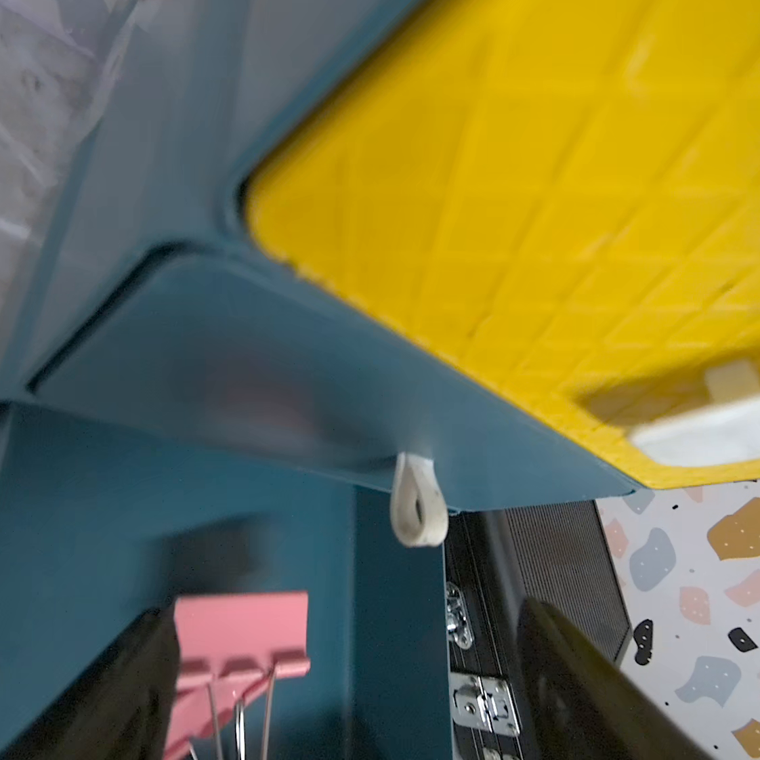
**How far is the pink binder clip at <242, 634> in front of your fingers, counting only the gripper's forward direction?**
4.2 cm from the fingertips.

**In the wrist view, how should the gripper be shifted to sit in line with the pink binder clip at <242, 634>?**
Translate 3.8 cm to the left and 6.2 cm down.

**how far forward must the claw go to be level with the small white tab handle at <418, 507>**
Approximately 3.1 cm.

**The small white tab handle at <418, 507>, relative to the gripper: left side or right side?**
Right, no doubt.

